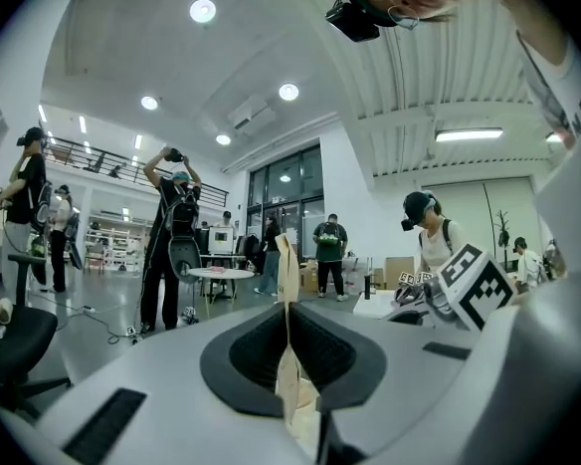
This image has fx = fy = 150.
**What's the z-distance of the surface at x=295, y=192 from the camera? Give it in feet.**
15.9

**What's the z-distance of the surface at x=214, y=122 from the camera? Give it in feet.**
14.4

**the depth at the surface at x=283, y=131? Give it in feet.**
15.1

**How far does the camera sit from the surface at x=307, y=185? Give it in feet.**
15.3

**What distance is the surface at x=250, y=227 from the camera at? Give it in feet.**
18.7

**Depth ordering question: the surface at x=374, y=170 in front of the surface at x=399, y=134 relative to the camera? Write 1 for yes and 0 for no.**
0

**What's the 3D distance the surface at x=283, y=131 to the surface at x=295, y=192? Give it in feet.**
7.3

